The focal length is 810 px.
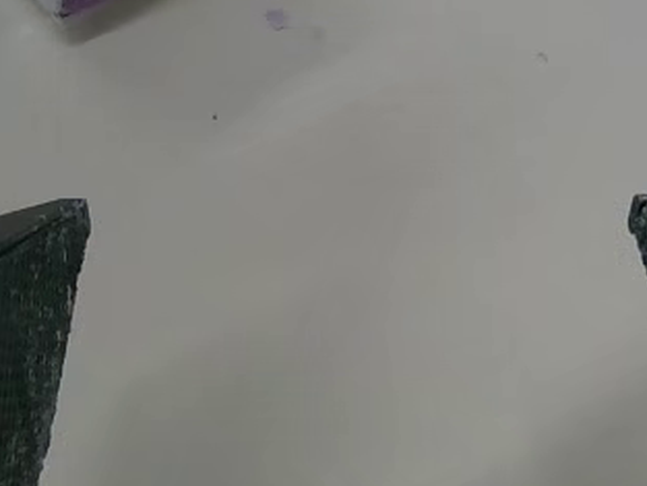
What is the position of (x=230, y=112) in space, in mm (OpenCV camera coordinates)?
(-21, -29, 177)

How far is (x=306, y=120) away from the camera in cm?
17.9

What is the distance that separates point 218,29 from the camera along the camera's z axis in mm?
190

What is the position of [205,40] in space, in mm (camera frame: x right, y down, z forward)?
(-28, -49, 188)

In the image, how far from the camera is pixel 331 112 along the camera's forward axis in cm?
18.0

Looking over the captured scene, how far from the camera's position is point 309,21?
0.639 feet

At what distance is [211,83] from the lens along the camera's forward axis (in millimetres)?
181

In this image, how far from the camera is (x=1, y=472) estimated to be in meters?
0.074

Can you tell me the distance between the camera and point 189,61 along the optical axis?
184mm

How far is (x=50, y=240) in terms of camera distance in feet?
0.292

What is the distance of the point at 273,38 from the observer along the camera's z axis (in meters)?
0.191
